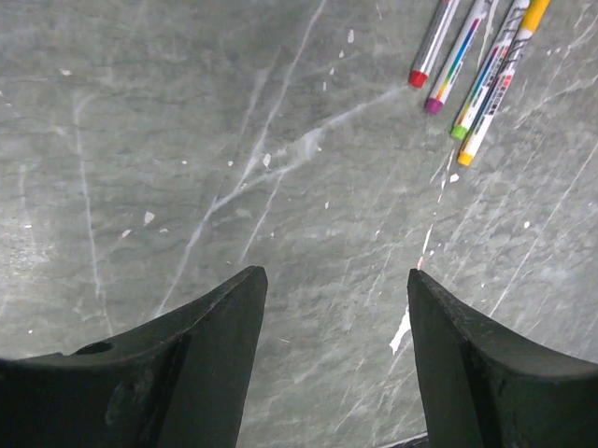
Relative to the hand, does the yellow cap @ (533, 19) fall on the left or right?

It's right for the yellow cap @ (533, 19).

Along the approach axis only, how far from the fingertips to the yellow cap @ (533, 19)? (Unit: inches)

Still 8.0 in.

